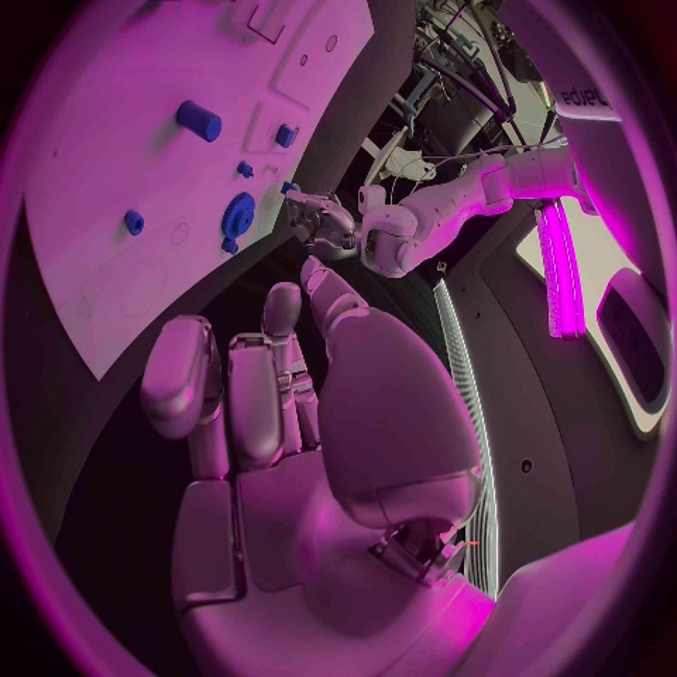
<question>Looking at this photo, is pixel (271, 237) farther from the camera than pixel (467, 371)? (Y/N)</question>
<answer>N</answer>
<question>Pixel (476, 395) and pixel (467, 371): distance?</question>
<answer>0.25 m</answer>
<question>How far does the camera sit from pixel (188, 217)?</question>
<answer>0.15 m</answer>
